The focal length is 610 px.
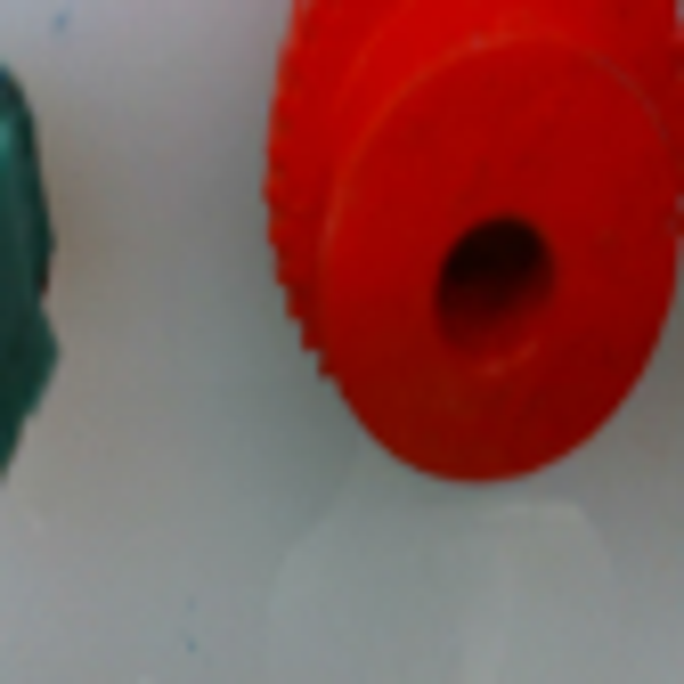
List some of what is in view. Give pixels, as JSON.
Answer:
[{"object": "red gear", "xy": [460, 256]}]

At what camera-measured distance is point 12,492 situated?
0.920 feet

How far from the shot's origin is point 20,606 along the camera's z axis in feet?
0.97
